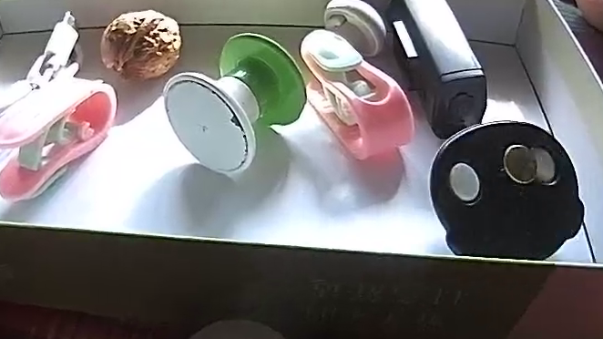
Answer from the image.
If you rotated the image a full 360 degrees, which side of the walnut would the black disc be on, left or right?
right
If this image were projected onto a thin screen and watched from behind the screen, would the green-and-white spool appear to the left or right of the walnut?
left
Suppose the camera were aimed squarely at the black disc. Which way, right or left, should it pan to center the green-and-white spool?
left
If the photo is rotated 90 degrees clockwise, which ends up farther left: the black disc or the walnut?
the black disc
